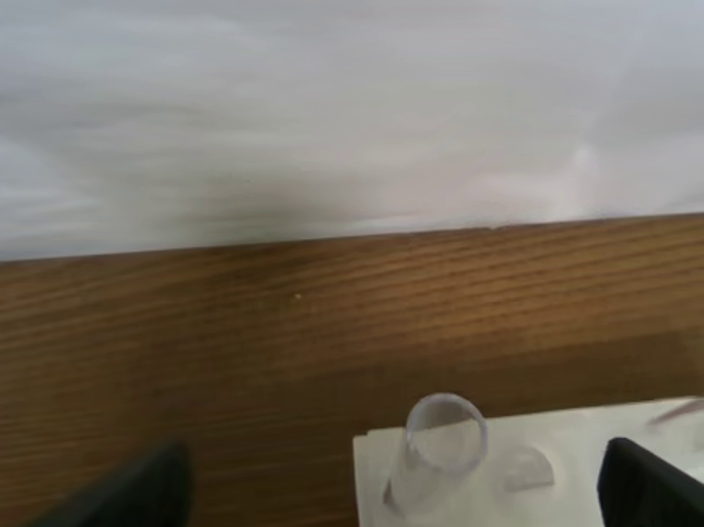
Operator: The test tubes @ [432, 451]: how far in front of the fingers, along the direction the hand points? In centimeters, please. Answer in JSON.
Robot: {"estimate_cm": 4}
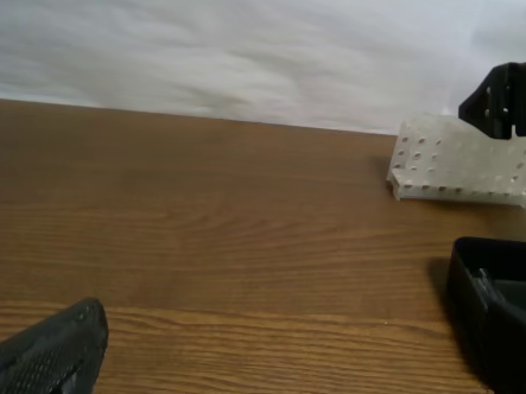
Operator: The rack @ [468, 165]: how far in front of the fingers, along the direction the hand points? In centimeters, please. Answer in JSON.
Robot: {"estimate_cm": 36}
